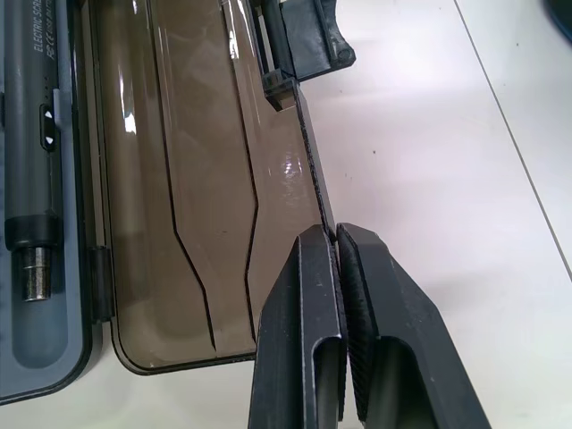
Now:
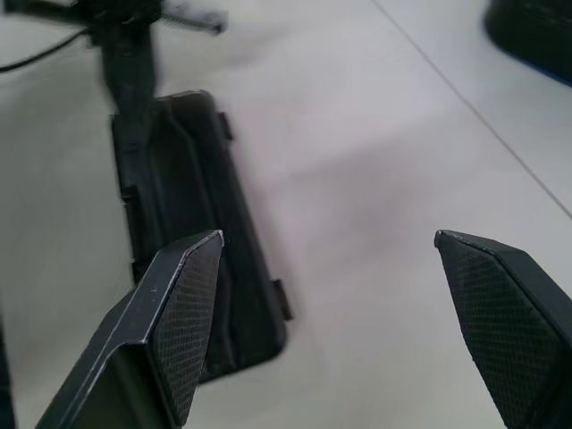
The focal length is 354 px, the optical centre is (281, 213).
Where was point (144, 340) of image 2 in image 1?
on the gripper
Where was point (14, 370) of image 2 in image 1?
out of view
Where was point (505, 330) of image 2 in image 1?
on the gripper
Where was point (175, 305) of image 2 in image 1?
on the gripper
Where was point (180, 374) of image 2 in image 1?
on the gripper
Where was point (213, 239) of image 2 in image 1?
on the gripper
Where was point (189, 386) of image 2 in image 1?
on the gripper
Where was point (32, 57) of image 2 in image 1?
out of view
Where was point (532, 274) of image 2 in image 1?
on the gripper
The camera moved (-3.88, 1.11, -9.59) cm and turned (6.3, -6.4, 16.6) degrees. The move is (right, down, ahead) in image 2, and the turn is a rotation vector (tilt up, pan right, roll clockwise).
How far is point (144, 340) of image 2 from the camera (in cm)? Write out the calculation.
Same point in image 1: it moves with the camera, so can't triangulate
Estimated depth ~ 5.7 cm
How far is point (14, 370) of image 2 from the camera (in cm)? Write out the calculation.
Same point in image 1: out of view, so can't triangulate
Estimated depth ~ 21.7 cm
